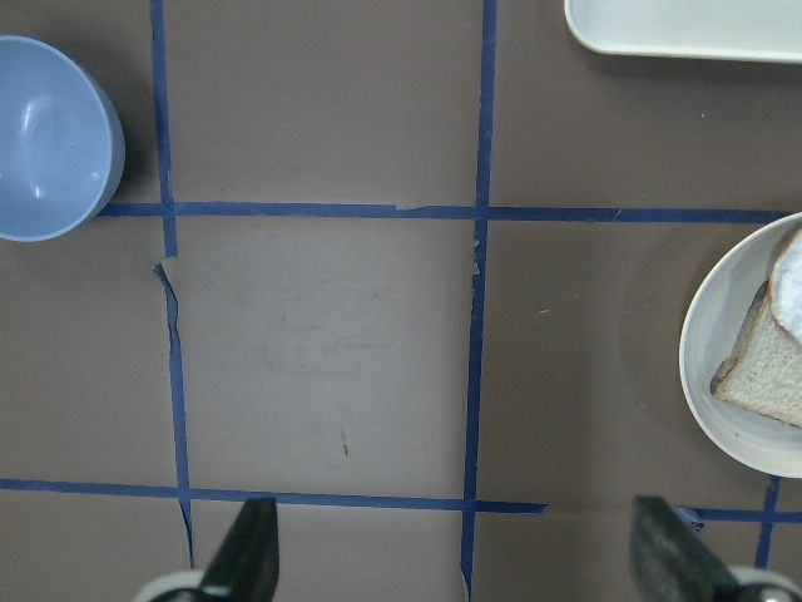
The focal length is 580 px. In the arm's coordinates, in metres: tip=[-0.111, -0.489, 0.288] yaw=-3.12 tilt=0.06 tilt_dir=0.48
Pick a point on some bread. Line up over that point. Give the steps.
Bread: pixel (758, 379)
Spot straight below the gripper: (441, 324)
Error right in the image ~ 0.233 m
Error up in the image ~ -0.041 m
Image right, in the arm's axes = (cos(yaw), sin(yaw)) = (cos(-3.12), sin(-3.12)) = (-1.000, -0.022)
Image up, in the arm's axes = (-sin(yaw), cos(yaw)) = (0.022, -1.000)
Move = error right * image right + error up * image up = 0.233 * (-1.000, -0.022) + (-0.041) * (0.022, -1.000) = (-0.234, 0.036) m
New position = tip + move = (-0.111, -0.489) + (-0.234, 0.036) = (-0.345, -0.453) m
Length of the move = sqrt((-0.234)**2 + 0.036**2) = 0.237 m
Lined up already (within 0.02 m)? 0.237 >= 0.02, so no
